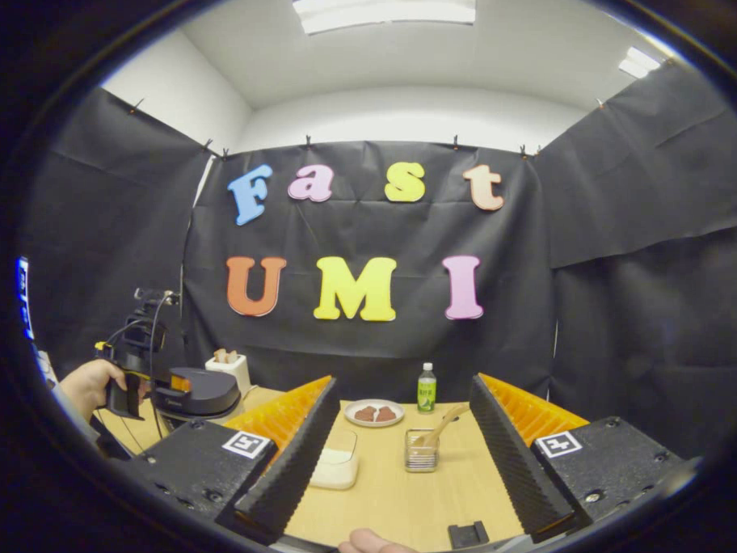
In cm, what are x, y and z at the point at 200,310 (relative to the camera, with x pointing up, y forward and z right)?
(-18.3, 106.7, -82.6)

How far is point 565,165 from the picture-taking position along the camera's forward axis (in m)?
0.868

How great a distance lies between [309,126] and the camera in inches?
62.87

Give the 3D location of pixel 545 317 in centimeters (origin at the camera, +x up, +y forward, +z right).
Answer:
(-21.3, 97.2, 79.8)

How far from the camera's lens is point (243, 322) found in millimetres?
1107

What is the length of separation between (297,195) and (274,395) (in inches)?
41.48

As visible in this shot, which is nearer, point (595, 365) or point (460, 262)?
point (595, 365)

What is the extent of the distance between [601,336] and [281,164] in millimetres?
1797

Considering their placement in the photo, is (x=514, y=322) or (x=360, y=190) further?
(x=360, y=190)

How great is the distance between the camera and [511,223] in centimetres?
106.9

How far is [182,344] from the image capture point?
1004 mm

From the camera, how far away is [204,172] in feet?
3.755

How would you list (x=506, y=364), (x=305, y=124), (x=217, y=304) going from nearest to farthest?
(x=506, y=364) < (x=217, y=304) < (x=305, y=124)

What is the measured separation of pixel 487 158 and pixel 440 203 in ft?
1.493

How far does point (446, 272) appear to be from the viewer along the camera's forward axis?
1.098 metres

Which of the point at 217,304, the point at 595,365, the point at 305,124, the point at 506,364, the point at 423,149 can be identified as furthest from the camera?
the point at 305,124

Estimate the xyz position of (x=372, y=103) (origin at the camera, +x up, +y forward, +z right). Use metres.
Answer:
(1.503, 1.585, -0.021)

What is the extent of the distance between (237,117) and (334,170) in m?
1.505

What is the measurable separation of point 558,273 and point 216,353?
4.921 ft

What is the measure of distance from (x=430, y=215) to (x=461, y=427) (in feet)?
3.311

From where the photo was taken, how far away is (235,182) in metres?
1.245

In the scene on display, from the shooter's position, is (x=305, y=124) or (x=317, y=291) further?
(x=305, y=124)

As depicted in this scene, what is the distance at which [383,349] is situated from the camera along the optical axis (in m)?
1.068
